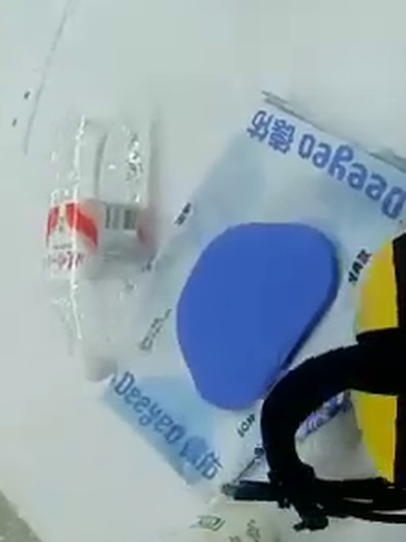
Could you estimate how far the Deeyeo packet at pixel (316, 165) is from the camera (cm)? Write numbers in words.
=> seventeen centimetres
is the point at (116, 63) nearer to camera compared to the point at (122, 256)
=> no
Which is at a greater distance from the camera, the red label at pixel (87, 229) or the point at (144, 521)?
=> the point at (144, 521)
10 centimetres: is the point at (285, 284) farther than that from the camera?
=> yes
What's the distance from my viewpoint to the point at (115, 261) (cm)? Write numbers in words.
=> twenty-three centimetres
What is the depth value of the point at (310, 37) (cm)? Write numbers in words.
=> nineteen centimetres
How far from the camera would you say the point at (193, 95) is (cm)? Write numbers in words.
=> twenty-four centimetres
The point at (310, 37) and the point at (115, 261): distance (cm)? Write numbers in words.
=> eighteen centimetres
